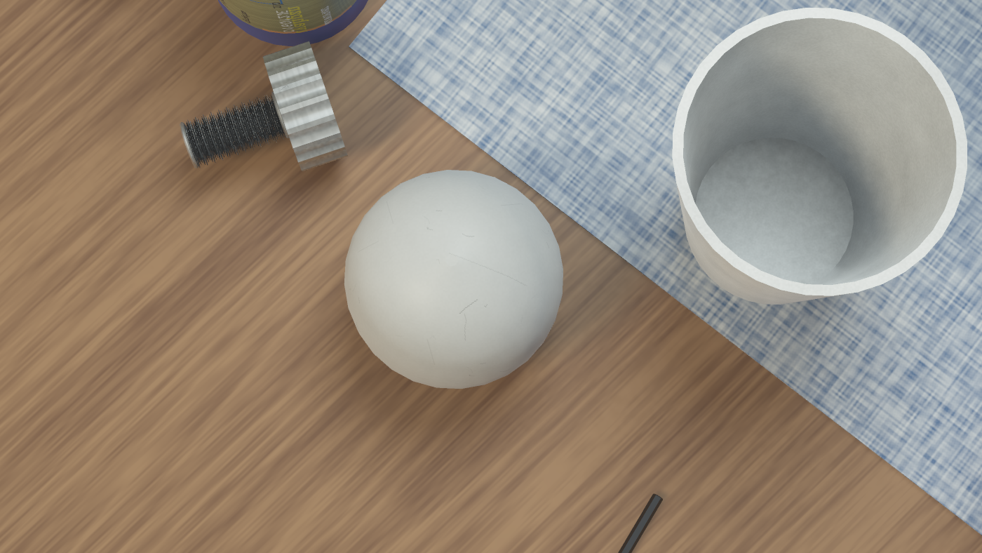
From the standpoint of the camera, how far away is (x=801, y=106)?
0.62 m

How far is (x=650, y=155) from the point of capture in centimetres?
64.9

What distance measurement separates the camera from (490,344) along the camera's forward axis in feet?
1.92

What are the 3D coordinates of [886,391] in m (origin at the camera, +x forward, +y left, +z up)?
(0.636, -0.126, -0.036)

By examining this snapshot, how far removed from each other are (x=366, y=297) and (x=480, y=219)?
0.04 meters

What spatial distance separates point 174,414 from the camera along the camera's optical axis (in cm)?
63.6

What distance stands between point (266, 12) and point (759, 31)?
0.16 m

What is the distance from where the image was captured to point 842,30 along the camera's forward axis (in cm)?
56.2

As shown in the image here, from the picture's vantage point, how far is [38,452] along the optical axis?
634 mm

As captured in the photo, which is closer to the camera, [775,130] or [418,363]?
[418,363]

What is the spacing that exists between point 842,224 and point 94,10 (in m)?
0.25

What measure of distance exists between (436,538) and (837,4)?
21.8cm

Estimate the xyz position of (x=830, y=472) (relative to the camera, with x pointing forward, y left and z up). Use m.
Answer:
(0.633, -0.107, -0.062)

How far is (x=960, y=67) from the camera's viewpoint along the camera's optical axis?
653mm

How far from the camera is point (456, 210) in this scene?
58.3 centimetres

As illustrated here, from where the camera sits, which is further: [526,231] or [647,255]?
[647,255]

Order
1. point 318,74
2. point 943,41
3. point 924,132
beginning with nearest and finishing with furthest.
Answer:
1. point 924,132
2. point 318,74
3. point 943,41
